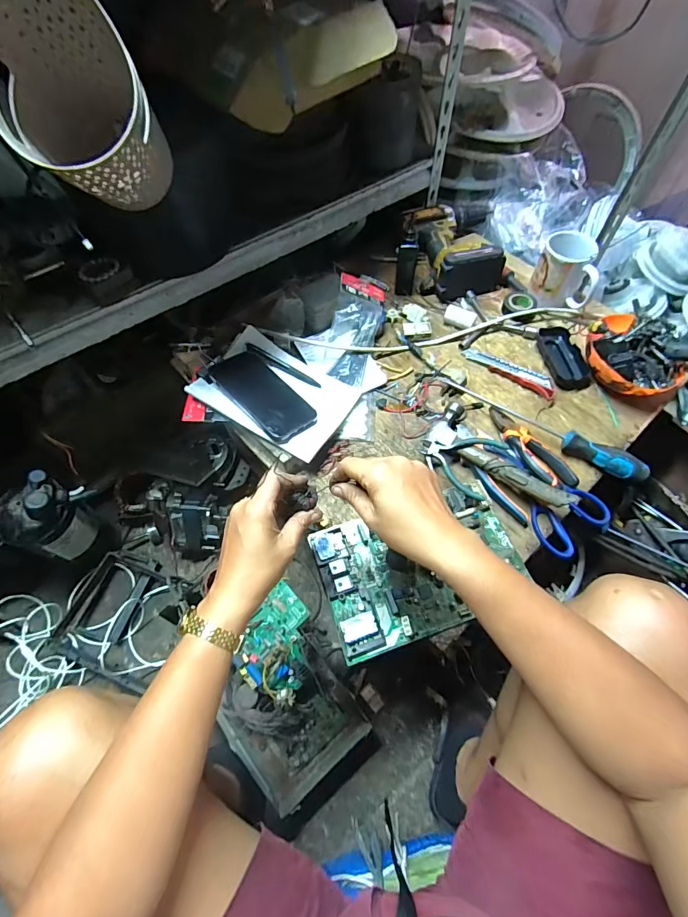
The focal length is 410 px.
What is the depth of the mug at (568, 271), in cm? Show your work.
Edges: (563, 231), (563, 307)
Real size parallel to the image plane ≈ 13.2 cm
Size in pixels = 307 - 231 = 76 px
Depth = focal length * real size / size in pixels = 410 * 13.2 / 76 = 71.2 cm
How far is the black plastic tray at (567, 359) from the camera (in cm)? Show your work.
Edges: (547, 328), (579, 391)
Real size parallel to the image plane ≈ 11.6 cm
Size in pixels = sqrt((579 - 547)^2 + (391 - 328)^2) = 71 px
Depth = focal length * real size / size in pixels = 410 * 11.6 / 71 = 67.0 cm
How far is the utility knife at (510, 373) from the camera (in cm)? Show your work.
Edges: (468, 348), (555, 392)
Real size parallel to the image plane ≈ 15.8 cm
Size in pixels = sqrt((555 - 468)^2 + (392 - 348)^2) = 97 px
Depth = focal length * real size / size in pixels = 410 * 15.8 / 97 = 66.8 cm
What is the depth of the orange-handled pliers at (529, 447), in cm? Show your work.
Edges: (489, 409), (578, 487)
Real size parallel to the image plane ≈ 16.9 cm
Size in pixels = sqrt((578 - 489)^2 + (487 - 409)^2) = 118 px
Depth = focal length * real size / size in pixels = 410 * 16.9 / 118 = 58.7 cm
